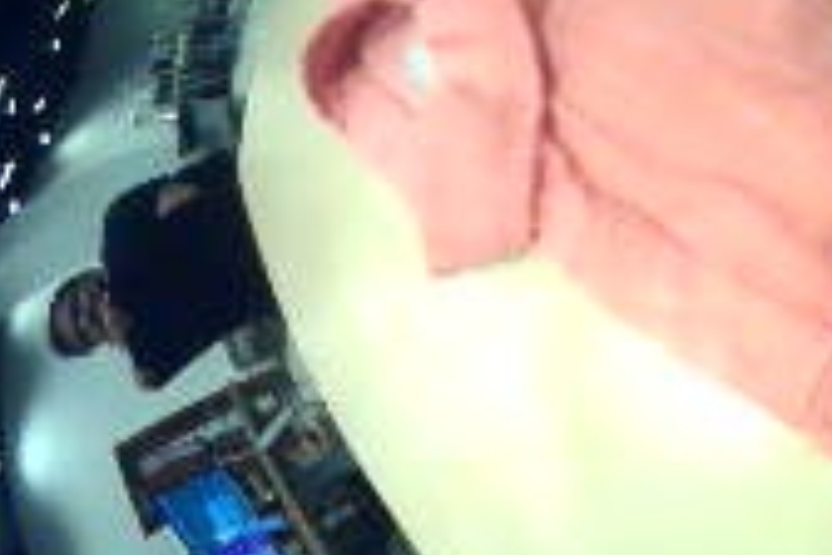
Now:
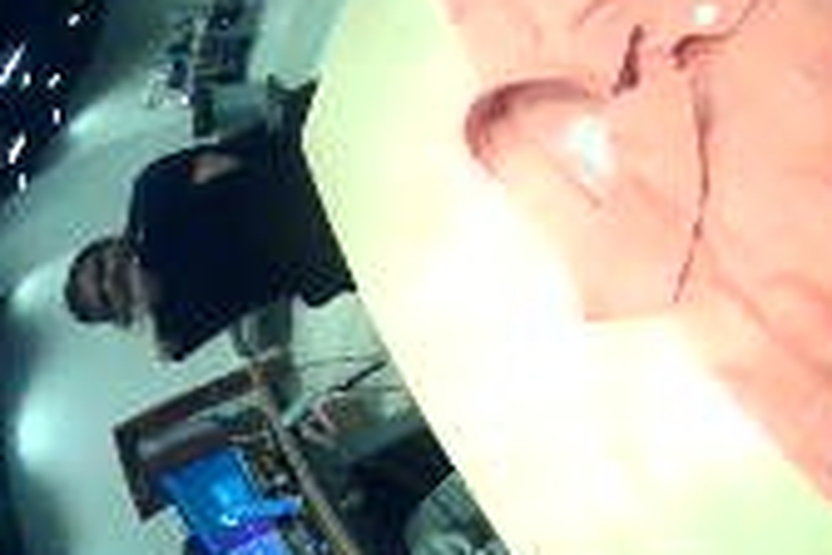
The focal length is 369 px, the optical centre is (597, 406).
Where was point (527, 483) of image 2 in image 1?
[436, 527]
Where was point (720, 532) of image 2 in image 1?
out of view
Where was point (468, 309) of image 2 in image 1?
[353, 348]
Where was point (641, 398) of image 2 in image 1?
[502, 457]
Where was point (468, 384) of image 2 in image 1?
[369, 423]
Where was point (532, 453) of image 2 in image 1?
[431, 499]
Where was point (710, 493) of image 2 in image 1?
out of view
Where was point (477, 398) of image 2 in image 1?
[380, 439]
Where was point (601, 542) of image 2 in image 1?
out of view
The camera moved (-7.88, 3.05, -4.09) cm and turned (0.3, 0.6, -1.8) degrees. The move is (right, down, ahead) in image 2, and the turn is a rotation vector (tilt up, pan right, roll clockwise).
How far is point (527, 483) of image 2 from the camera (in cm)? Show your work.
Match in image 1: (436, 527)
Lens distortion: too large to triangulate
Depth by eye ≈ 32.9 cm
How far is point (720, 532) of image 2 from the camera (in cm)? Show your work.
Match in image 1: out of view, so can't triangulate
Depth by eye ≈ 23.4 cm
